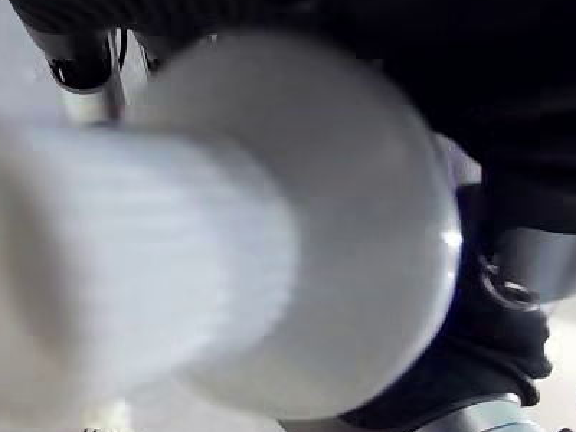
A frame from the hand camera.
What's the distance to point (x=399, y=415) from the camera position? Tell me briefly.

In this image, the depth of point (x=399, y=415) is roughly 11.9 cm.

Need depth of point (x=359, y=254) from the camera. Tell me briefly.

In this image, the depth of point (x=359, y=254) is roughly 5.6 cm.

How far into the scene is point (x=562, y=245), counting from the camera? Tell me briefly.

The camera sees point (x=562, y=245) at a depth of 9.8 cm.

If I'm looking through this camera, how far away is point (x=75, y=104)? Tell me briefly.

Seen from the camera, point (x=75, y=104) lies at a depth of 12.3 cm.

